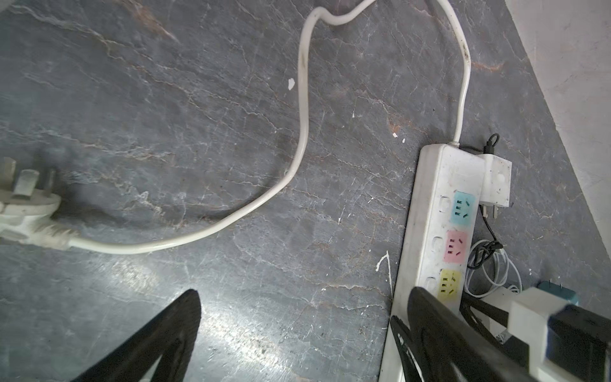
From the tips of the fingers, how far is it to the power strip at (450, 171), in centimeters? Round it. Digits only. 23
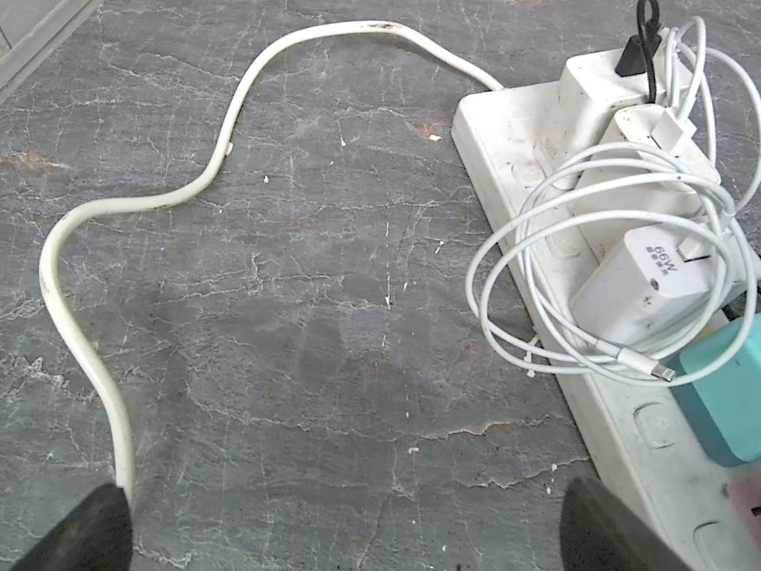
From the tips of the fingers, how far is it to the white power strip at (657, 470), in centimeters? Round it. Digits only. 17
